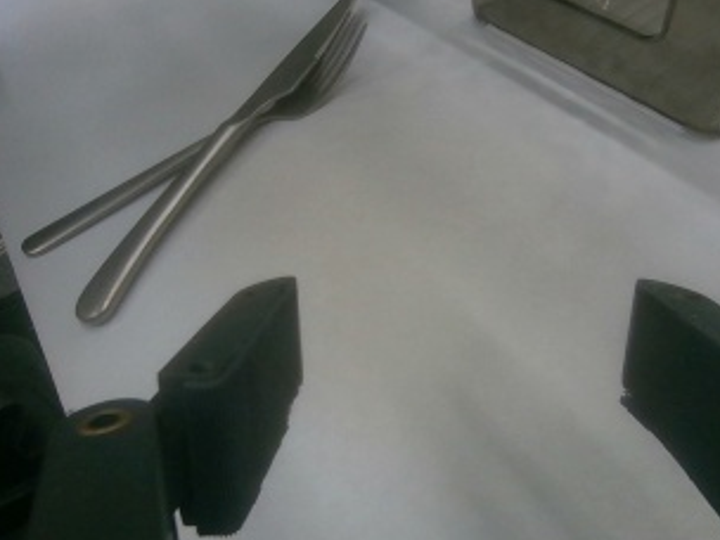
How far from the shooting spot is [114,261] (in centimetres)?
22.8

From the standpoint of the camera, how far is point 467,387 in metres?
0.168

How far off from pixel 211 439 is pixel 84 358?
0.546ft

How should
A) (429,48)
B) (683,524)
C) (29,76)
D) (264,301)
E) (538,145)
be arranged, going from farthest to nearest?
(29,76) → (429,48) → (538,145) → (683,524) → (264,301)

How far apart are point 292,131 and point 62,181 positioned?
119 mm

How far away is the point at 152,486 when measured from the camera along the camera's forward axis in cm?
5.6

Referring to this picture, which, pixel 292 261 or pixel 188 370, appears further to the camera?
pixel 292 261

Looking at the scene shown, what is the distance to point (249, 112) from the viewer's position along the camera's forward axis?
0.256m

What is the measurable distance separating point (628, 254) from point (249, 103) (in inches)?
7.41

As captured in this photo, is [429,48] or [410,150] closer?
[410,150]

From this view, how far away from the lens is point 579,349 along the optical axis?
0.543 ft

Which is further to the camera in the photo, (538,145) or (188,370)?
(538,145)

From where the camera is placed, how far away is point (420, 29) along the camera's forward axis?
28.4 cm

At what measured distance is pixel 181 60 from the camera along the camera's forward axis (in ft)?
1.034

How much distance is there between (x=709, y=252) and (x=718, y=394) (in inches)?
5.11

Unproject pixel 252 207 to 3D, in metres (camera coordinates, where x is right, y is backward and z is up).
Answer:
(-0.047, -0.236, 0.028)

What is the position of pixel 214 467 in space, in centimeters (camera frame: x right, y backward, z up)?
(-1.9, -7.0, -2.6)

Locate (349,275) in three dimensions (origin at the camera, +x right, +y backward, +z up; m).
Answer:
(-0.003, -0.204, -0.002)

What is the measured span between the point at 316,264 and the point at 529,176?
0.314 ft

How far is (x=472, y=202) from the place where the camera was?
0.210 metres

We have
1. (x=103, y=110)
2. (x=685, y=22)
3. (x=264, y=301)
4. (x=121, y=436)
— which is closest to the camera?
(x=121, y=436)

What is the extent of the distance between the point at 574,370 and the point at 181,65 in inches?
10.86

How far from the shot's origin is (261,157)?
253 mm
